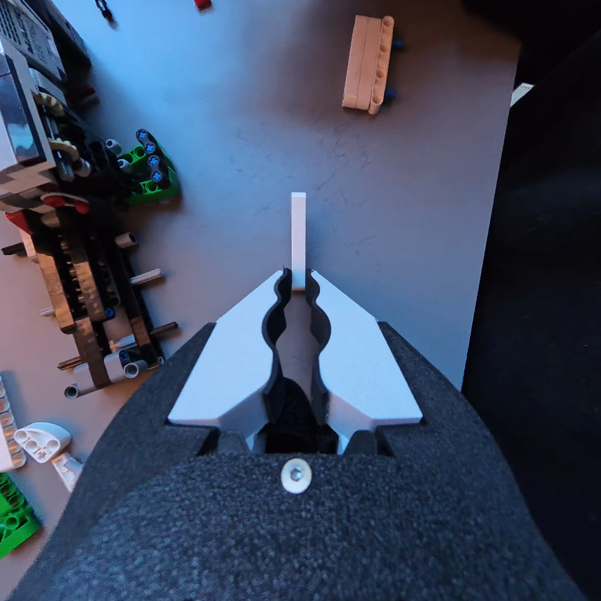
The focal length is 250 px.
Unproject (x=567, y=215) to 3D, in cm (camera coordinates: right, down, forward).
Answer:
(13.9, -4.4, 13.1)

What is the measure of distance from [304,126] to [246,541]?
188 mm

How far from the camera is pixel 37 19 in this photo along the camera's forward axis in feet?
0.389

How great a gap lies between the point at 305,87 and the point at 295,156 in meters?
0.045

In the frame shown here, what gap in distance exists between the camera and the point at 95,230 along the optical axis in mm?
140

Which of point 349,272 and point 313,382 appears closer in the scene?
point 313,382

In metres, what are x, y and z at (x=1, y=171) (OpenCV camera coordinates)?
(-0.107, -0.046, 0.090)

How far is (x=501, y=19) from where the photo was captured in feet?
0.518

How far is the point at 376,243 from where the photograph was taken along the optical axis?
157 mm

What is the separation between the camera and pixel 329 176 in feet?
0.515

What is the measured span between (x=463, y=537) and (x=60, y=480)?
20.7 centimetres

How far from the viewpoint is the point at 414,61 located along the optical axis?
0.526ft

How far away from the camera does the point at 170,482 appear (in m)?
0.049

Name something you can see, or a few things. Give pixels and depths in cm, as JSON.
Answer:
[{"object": "bench", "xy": [406, 211], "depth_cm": 15.8}]

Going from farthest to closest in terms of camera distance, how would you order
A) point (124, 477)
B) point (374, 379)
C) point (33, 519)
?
point (33, 519) > point (374, 379) > point (124, 477)

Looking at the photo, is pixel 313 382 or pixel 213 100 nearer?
pixel 313 382

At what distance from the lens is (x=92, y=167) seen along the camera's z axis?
0.118 metres

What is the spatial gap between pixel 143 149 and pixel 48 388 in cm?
15.0
